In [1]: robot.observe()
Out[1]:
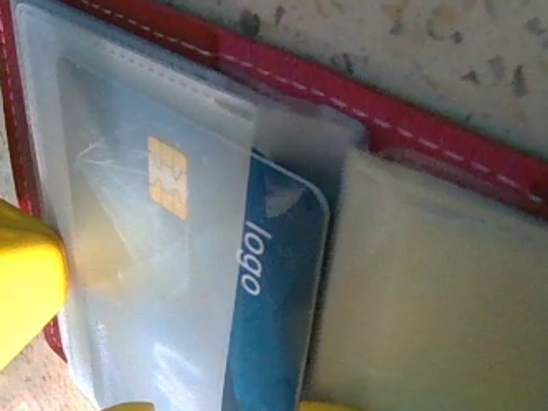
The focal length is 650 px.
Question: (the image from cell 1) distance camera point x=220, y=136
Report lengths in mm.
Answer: 85 millimeters.

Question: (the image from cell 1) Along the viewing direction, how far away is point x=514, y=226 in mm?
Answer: 64 millimeters.

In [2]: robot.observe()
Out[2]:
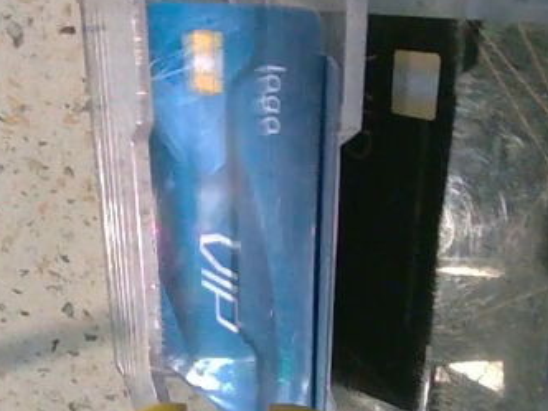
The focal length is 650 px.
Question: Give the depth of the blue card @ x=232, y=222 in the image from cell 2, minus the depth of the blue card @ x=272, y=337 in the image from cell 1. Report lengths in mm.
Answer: 30 millimeters.

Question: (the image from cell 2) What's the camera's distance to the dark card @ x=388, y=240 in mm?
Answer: 114 millimeters.

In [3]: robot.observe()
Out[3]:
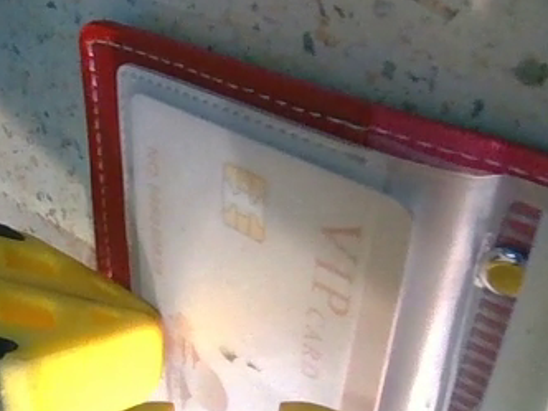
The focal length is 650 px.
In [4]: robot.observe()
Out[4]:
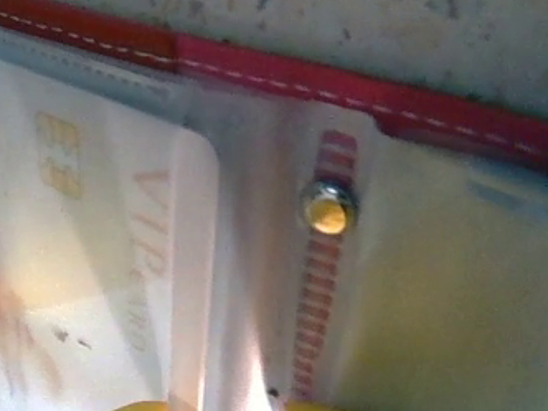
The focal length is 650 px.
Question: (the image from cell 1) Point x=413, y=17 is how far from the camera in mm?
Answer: 67 millimeters.

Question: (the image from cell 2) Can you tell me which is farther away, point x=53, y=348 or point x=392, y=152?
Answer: Point x=53, y=348.

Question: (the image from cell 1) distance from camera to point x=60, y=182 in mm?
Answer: 118 millimeters.

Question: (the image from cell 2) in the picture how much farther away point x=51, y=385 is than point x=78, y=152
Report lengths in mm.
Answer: 24 millimeters.

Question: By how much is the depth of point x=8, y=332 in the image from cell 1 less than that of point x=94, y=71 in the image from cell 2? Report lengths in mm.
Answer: 27 millimeters.

